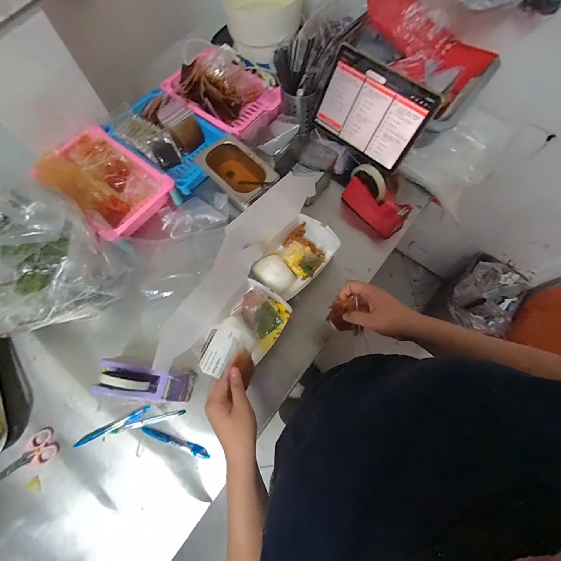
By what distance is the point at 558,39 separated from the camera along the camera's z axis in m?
0.594

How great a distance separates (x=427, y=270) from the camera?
4.570 ft

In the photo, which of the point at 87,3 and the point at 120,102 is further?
the point at 120,102

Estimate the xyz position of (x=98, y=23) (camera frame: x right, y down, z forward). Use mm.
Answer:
(-471, -663, 715)

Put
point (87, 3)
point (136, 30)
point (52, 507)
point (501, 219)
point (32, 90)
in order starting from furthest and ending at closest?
point (501, 219) > point (136, 30) > point (87, 3) > point (32, 90) > point (52, 507)

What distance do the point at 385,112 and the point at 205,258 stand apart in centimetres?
51.2

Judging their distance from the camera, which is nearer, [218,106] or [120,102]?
[218,106]

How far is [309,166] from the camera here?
72.3cm

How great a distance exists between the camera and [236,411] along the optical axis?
365mm

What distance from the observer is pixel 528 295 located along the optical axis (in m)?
1.078

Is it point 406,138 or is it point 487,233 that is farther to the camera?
point 487,233

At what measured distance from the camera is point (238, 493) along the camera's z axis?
0.333 meters

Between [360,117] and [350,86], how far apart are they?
67 millimetres

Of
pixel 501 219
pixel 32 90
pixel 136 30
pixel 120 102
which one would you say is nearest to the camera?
pixel 32 90

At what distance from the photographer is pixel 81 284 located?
0.525 meters

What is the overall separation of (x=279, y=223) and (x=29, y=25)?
614 millimetres

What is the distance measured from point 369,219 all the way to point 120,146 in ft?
2.094

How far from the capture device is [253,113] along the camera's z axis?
0.775 meters

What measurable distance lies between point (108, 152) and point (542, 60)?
1.062 metres

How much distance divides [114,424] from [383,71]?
87.5 centimetres

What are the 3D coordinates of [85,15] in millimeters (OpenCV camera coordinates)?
(-487, -662, 692)

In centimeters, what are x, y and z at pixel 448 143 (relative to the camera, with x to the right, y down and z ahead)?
(40.6, -33.0, 66.9)

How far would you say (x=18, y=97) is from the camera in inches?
22.91
